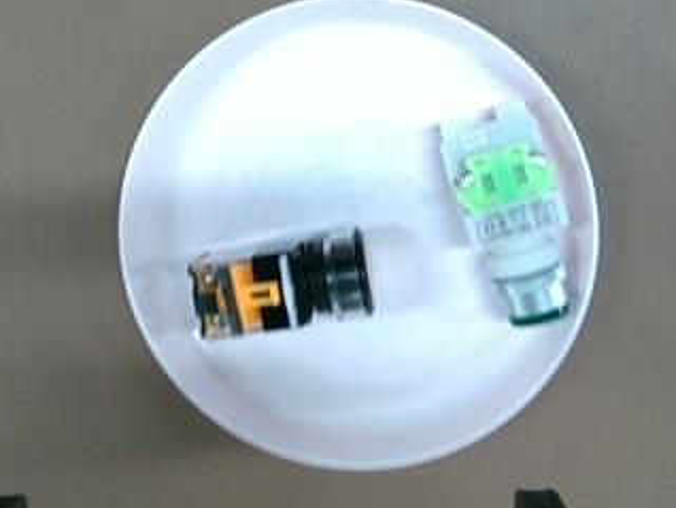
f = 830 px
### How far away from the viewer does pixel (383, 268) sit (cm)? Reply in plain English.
From where the picture was taken, pixel (383, 268) is about 33.5 cm away.

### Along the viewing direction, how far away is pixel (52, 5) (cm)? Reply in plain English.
The z-distance from the camera to pixel (52, 5) is 32.6 cm.

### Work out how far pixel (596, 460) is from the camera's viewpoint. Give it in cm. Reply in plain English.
The depth of pixel (596, 460) is 34.4 cm.

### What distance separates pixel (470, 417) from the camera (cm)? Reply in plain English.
The distance between the camera and pixel (470, 417) comes out to 33.3 cm.

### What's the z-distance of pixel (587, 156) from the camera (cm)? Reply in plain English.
Pixel (587, 156) appears at a camera distance of 32.3 cm.

